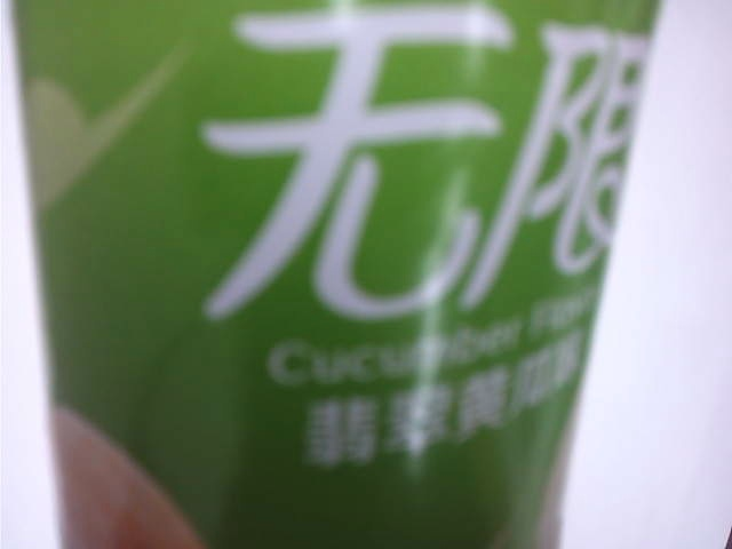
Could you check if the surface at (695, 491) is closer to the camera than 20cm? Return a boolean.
false
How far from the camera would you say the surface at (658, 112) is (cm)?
22.6cm
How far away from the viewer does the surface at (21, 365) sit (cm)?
24.0cm
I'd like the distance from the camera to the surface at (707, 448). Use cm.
24.0cm
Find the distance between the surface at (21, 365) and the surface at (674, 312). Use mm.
298mm
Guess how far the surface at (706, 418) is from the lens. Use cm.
23.8cm
